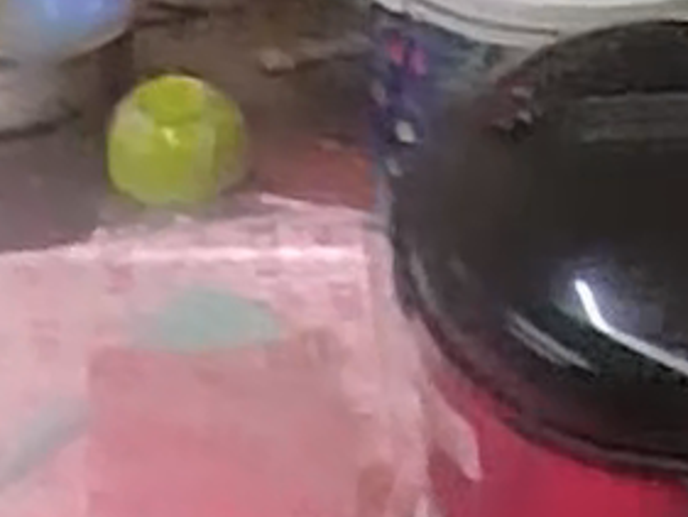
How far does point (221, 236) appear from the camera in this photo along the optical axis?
3.601 ft

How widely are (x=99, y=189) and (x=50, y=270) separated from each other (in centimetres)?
13.2

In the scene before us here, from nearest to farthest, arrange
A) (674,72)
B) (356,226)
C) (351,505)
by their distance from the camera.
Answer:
(674,72) < (351,505) < (356,226)

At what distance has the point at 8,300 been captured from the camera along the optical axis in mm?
1101

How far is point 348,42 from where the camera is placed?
1266mm

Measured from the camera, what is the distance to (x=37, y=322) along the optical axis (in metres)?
1.084

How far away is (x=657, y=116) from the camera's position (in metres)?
0.777

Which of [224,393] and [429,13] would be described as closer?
[224,393]

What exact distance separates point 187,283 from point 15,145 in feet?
0.731

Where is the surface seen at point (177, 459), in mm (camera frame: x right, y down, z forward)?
(-78, 94, 897)

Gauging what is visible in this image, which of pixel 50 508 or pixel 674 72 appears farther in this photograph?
pixel 50 508

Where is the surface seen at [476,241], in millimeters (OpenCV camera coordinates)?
(57, -7, 813)

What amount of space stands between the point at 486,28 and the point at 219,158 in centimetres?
27.6

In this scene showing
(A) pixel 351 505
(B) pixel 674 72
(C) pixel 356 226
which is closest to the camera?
(B) pixel 674 72

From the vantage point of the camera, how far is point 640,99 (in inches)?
30.62

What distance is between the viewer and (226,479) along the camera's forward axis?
89.6 cm

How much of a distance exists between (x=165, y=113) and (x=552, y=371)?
48.0 cm

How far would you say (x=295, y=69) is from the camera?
1.268 metres

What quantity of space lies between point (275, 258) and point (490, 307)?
305 mm

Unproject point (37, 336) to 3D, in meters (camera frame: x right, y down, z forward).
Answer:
(-0.170, 0.044, 1.074)

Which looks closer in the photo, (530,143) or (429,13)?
(530,143)

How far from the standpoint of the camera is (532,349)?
0.759 meters

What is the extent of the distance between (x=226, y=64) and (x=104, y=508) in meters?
0.446
